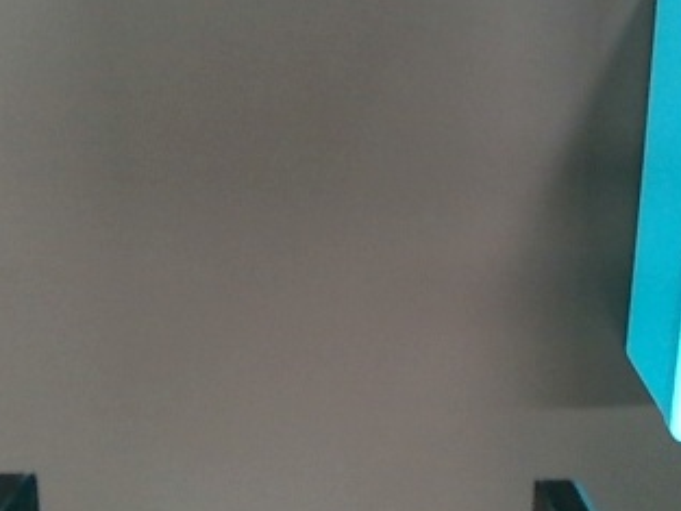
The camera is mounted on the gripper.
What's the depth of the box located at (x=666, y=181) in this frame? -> 543 mm
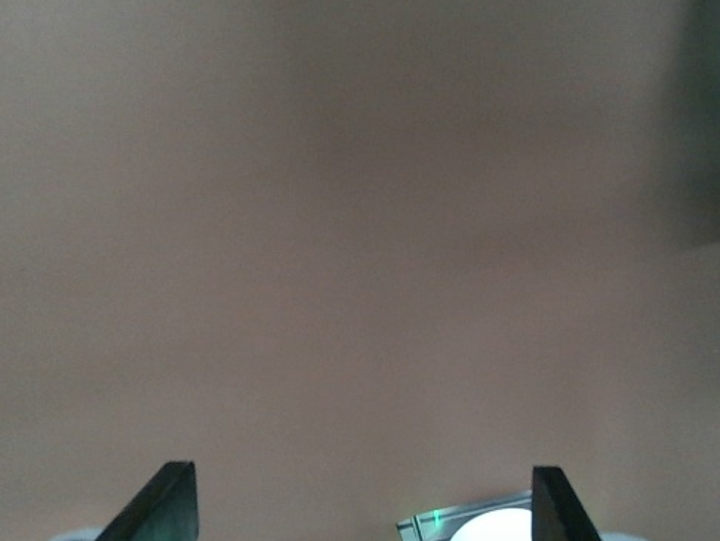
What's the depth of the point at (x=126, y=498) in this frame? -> 660 mm
